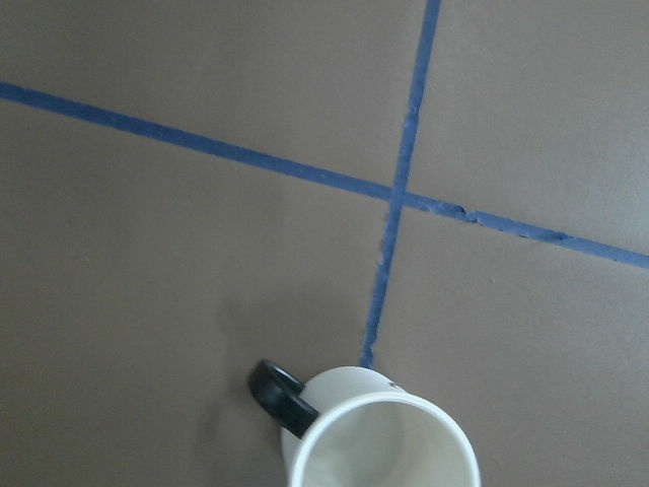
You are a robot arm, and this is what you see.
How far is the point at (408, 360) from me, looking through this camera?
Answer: 35 centimeters
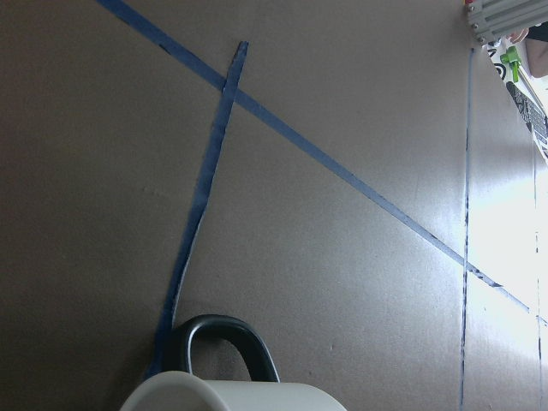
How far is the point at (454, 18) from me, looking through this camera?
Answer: 58 centimeters
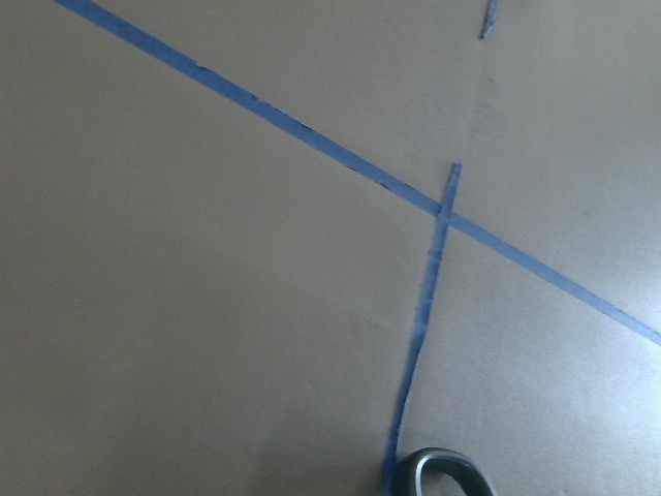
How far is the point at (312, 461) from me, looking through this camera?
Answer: 23 centimeters
